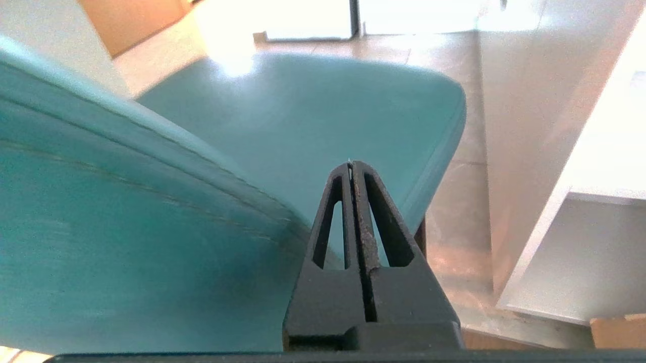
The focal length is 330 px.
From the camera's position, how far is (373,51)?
1840mm

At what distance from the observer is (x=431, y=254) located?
2.824 ft

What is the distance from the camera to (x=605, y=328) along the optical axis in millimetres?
579
